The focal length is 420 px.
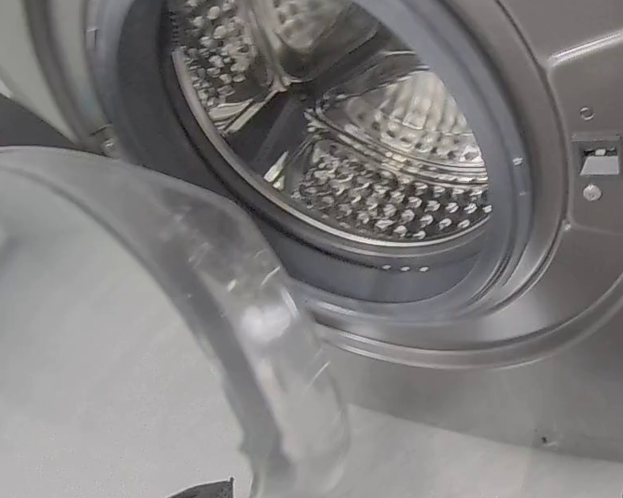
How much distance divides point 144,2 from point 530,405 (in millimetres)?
457

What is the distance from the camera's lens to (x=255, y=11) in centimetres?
54.3

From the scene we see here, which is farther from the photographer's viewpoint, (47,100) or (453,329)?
(47,100)

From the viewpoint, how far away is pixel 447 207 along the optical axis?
43.4 centimetres

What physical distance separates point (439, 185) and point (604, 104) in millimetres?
339

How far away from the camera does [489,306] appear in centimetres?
27.1

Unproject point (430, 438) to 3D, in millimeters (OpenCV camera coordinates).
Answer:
(166, 280, 564)

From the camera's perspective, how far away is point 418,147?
0.53 meters

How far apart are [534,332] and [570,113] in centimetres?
17.6

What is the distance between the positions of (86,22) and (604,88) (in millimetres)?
317

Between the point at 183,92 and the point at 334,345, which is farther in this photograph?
the point at 334,345

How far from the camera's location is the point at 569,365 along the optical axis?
0.27 meters

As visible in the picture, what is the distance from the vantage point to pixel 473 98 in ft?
0.55

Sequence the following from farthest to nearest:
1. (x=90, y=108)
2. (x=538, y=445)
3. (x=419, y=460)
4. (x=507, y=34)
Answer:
(x=419, y=460)
(x=538, y=445)
(x=90, y=108)
(x=507, y=34)

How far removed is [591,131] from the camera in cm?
14.6

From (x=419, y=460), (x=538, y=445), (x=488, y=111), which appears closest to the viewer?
(x=488, y=111)

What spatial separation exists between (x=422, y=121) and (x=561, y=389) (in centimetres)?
37.7

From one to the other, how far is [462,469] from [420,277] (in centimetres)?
34.2

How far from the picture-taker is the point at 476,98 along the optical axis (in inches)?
6.54

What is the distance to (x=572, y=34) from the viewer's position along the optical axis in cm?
12.4

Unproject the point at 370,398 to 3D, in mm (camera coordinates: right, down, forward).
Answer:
(81, 218, 587)

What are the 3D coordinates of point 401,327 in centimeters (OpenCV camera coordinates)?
(7.7, 6.8, 35.7)

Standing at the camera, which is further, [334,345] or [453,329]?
[334,345]
